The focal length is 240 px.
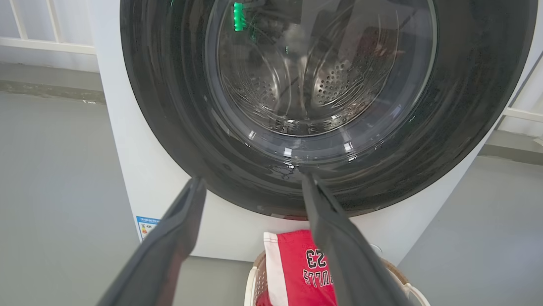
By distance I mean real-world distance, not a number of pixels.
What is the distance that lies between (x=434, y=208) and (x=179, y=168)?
0.45m

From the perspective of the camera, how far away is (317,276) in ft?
1.32

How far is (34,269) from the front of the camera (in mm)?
447

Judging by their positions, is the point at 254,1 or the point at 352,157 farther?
the point at 352,157

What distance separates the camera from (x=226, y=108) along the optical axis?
346 millimetres

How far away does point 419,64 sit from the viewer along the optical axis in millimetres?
300

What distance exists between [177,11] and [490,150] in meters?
1.43

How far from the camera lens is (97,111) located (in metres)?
0.91

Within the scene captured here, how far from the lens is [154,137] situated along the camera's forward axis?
0.35m

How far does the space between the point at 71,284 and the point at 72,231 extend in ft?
0.42

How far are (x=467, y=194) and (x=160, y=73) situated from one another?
105.9 cm

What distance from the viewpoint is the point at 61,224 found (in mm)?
534

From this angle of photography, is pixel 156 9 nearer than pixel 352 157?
Yes

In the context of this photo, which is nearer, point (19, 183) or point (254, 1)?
point (254, 1)

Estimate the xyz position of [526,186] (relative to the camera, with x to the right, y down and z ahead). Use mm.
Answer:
(1032, 137, 986)

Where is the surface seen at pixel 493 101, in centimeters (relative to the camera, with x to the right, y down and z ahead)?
(26.5, -6.1, 28.8)

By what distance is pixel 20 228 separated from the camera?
50.3 cm
